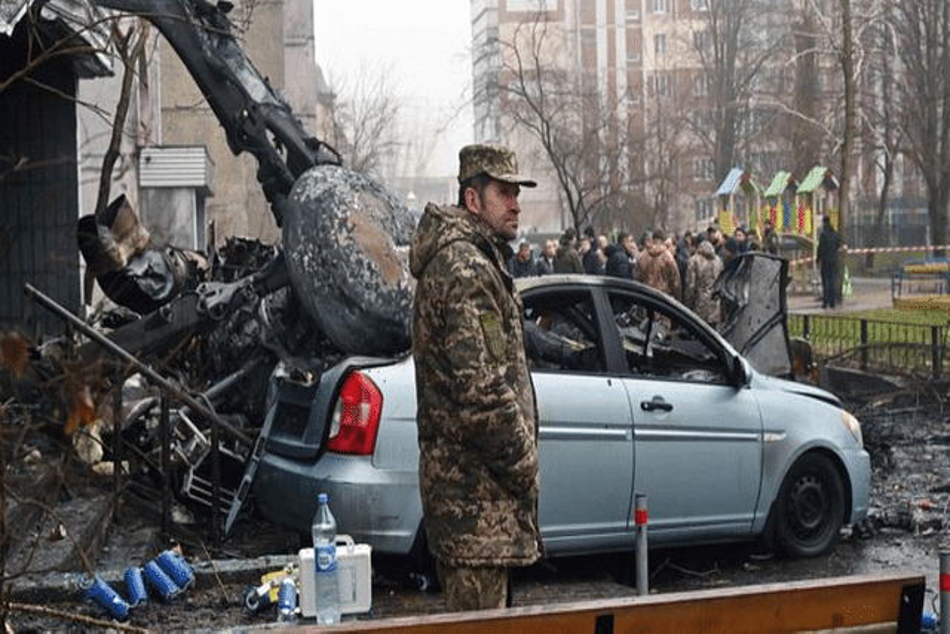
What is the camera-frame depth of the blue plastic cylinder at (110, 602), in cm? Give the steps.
Edges: (89, 585), (128, 616)
Real span parallel to the image plane ≈ 24.0 cm
Apparent span = √((128 - 89)² + (616 - 585)²) = 50 px
Focal length ≈ 1570 px
Depth = focal length × real span / apparent span = 1570 × 24.0 / 50 = 753.6 cm
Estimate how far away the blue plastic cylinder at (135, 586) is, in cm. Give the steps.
Edges: (130, 566), (139, 605)
Real span parallel to the image plane ≈ 19.9 cm
Apparent span = √((139 - 130)² + (605 - 566)²) = 40 px
Depth = focal length × real span / apparent span = 1570 × 19.9 / 40 = 781.1 cm
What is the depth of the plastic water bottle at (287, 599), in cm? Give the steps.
Edges: (289, 576), (286, 622)
Real span parallel to the image plane ≈ 22.1 cm
Apparent span = √((289 - 286)² + (622 - 576)²) = 46 px
Depth = focal length × real span / apparent span = 1570 × 22.1 / 46 = 754.3 cm
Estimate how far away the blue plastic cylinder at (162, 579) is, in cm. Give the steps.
Edges: (144, 565), (175, 598)
Real span parallel to the image plane ≈ 22.5 cm
Apparent span = √((175 - 144)² + (598 - 565)²) = 45 px
Depth = focal length × real span / apparent span = 1570 × 22.5 / 45 = 785.0 cm
